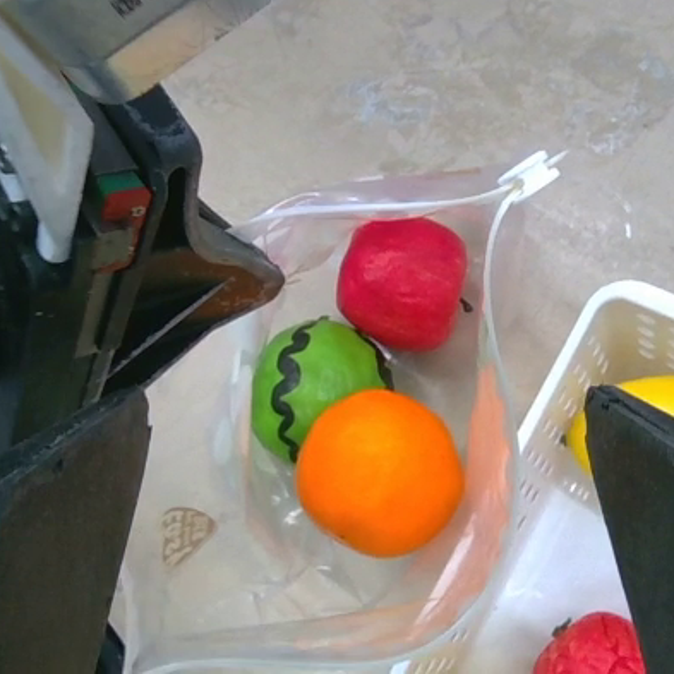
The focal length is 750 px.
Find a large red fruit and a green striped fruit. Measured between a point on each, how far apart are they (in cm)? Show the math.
Large red fruit: at (405, 263), depth ≈ 39.3 cm
Green striped fruit: at (323, 364), depth ≈ 37.8 cm
Offset across the image ≈ 6.7 cm
Depth offset = 39.3 − 37.8 = 1.5 cm
Straight-line distance = √(offset across the image² + depth offset²) = √(6.7² + 1.5²) = 6.9 cm
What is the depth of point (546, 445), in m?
0.348
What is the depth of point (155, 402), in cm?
49.7
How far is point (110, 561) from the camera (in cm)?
12.5
